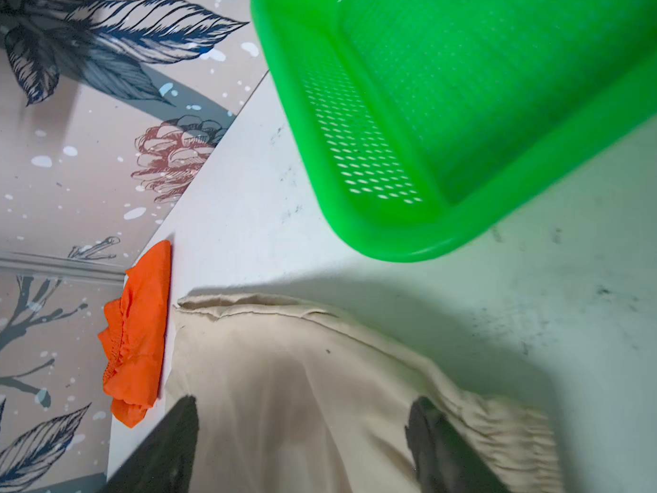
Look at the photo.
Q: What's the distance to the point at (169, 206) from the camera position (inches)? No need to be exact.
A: It's 29 in away.
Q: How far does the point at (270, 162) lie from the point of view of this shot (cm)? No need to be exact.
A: Its depth is about 42 cm.
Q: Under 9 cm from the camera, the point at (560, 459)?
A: no
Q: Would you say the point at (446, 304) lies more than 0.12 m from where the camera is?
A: yes
